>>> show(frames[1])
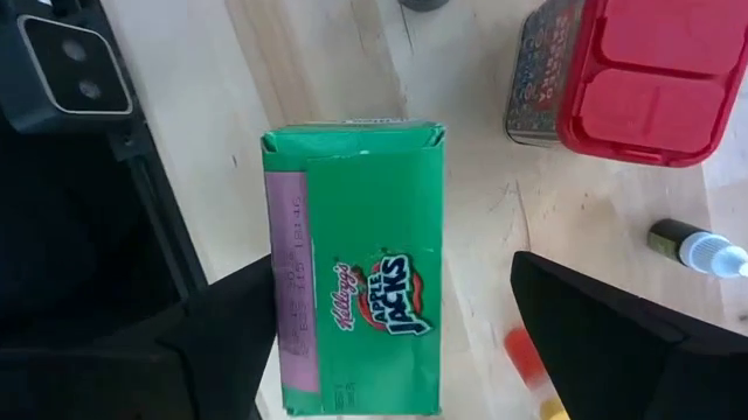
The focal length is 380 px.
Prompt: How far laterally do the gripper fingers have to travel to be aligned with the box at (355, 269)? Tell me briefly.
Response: 0.5 in left, roughly.

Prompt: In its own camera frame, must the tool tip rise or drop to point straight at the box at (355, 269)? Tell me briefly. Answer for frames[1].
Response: Shift up.

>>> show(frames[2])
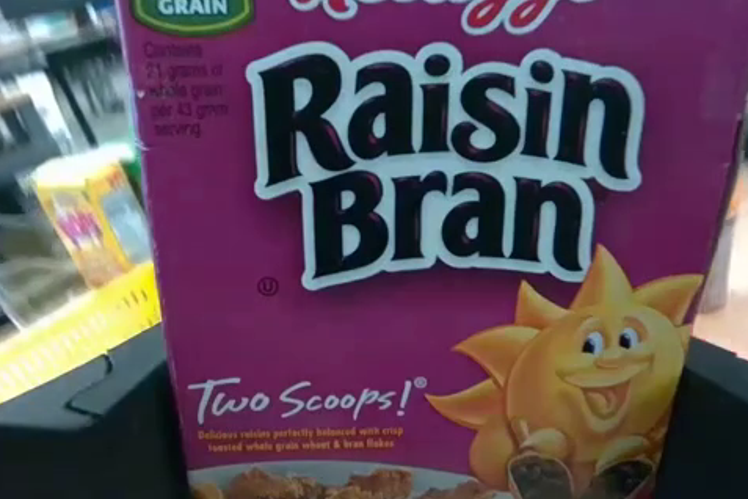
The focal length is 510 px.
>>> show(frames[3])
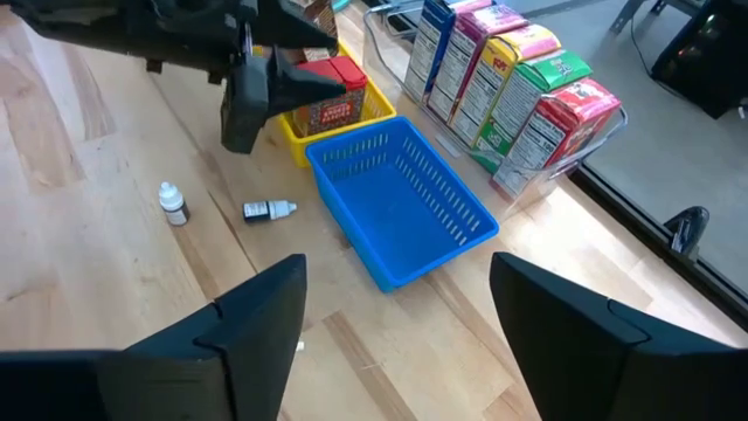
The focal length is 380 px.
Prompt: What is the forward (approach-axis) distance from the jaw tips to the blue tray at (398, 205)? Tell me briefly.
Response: The blue tray at (398, 205): 10.6 in.

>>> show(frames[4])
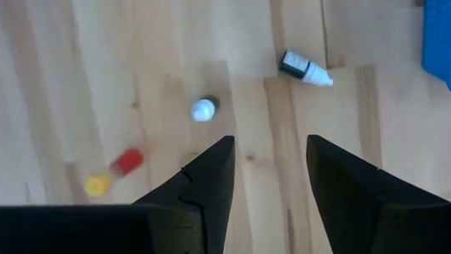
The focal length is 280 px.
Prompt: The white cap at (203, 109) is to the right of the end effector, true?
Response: nope

